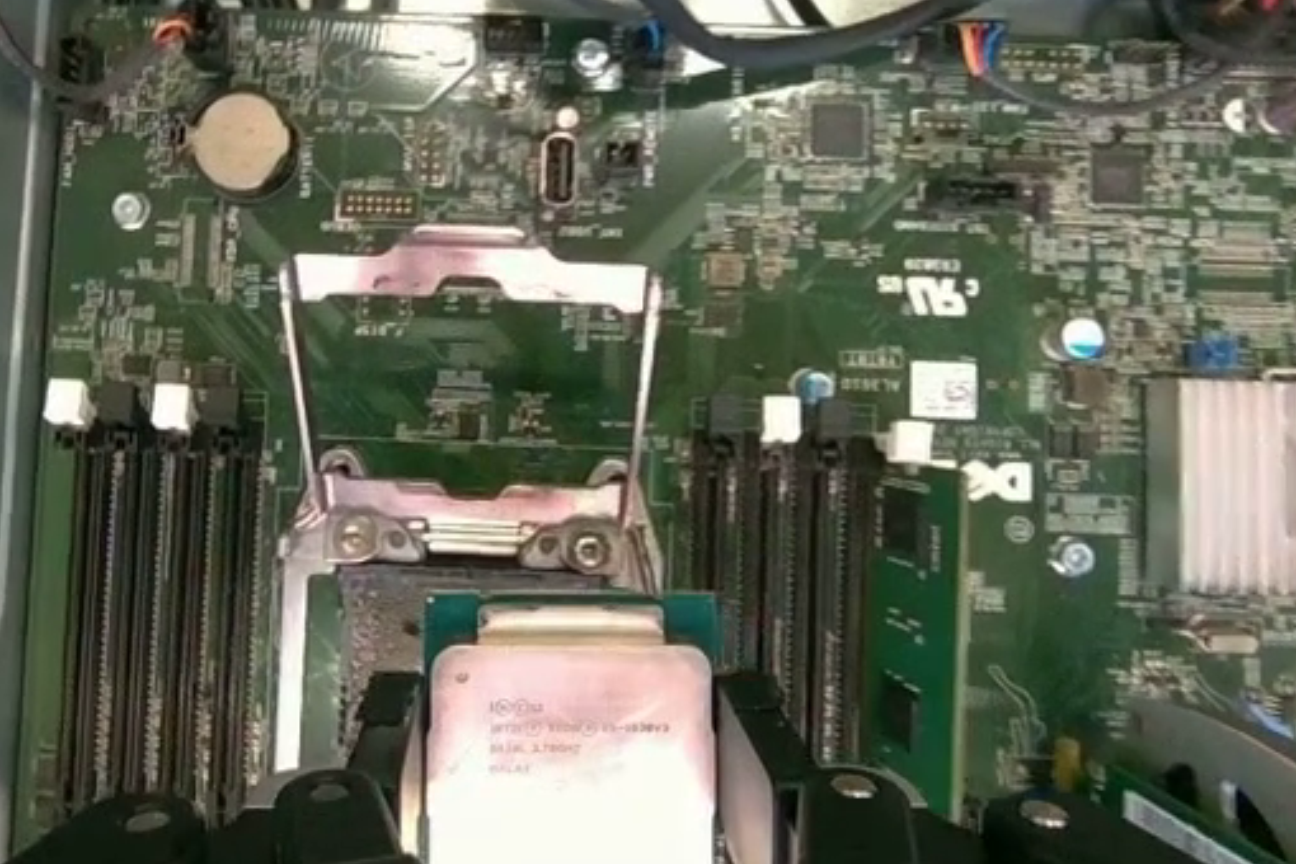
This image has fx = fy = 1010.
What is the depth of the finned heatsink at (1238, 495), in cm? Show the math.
Real span ≈ 4.1 cm
Edge pixels: (1238, 379), (1238, 593)
Span in pixels = 593 - 379 = 214 px
Depth = focal length * real span / span in pixels = 1010 * 4.1 / 214 = 19.4 cm
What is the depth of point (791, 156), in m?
0.208
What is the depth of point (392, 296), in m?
0.207
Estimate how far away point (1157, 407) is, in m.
0.199
